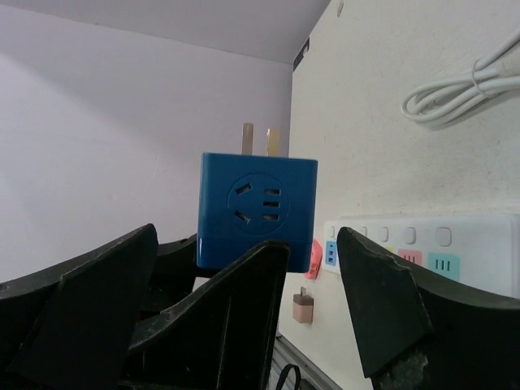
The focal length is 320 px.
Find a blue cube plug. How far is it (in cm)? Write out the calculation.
Location: (257, 199)
Edges: (199, 210), (314, 217)
Size in the image = sqrt((314 - 199)^2 + (217 - 210)^2) = 115 px
Physical size ≈ 5.7 cm
Depth = focal length * physical size / size in the image = 320 * 5.7 / 115 = 15.9 cm
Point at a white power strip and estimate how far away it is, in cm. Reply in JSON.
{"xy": [474, 249], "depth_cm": 23.9}
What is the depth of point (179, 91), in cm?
82.3
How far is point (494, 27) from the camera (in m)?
0.276
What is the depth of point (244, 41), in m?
0.824
